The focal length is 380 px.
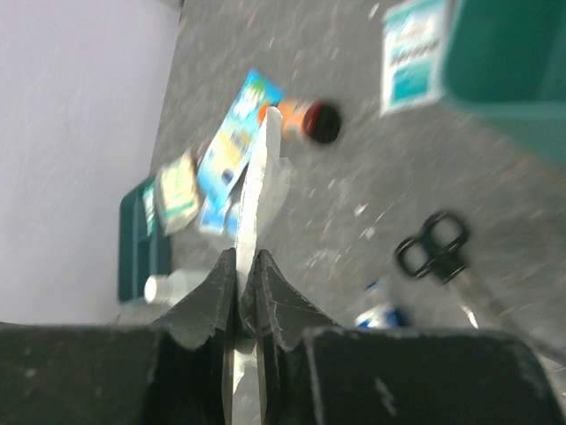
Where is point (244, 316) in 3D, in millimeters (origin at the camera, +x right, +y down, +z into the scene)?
(-11, 30, 109)

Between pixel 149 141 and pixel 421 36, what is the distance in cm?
60.7

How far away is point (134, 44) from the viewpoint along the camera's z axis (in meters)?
0.747

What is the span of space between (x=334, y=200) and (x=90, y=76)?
576mm

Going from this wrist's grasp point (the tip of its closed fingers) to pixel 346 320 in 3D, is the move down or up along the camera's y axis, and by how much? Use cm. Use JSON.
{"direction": "down", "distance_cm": 8.3}

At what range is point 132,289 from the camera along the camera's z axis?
0.675m

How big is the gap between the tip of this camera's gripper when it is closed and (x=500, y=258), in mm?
213

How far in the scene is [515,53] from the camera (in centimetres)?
23.7

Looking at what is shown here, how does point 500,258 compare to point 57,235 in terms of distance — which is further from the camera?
point 57,235

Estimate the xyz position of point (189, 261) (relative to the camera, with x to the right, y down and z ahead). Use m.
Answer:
(-0.143, 0.075, 0.571)

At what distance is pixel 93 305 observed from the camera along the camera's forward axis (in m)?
0.773

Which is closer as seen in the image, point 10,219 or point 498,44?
point 498,44

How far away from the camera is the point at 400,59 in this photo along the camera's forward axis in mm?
360

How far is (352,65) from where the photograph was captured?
0.403m

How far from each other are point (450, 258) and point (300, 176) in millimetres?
186

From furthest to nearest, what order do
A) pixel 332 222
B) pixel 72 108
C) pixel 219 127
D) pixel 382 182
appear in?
pixel 72 108 → pixel 219 127 → pixel 332 222 → pixel 382 182

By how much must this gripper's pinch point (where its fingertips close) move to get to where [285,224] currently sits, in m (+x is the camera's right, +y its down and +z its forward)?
(0.016, -0.004, 0.289)

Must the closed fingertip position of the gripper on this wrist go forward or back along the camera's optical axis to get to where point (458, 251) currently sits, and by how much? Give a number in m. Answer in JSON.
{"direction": "forward", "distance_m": 0.151}

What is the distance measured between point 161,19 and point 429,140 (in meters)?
0.676

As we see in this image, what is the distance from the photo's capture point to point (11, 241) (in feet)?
2.136

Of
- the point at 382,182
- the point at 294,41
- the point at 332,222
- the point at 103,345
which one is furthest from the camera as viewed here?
the point at 294,41

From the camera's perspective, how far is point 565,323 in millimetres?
250

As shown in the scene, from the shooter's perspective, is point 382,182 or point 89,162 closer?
point 382,182

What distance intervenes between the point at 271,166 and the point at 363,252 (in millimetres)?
236

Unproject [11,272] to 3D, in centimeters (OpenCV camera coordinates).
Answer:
(-49.9, 11.0, 65.9)

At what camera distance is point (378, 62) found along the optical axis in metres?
0.381
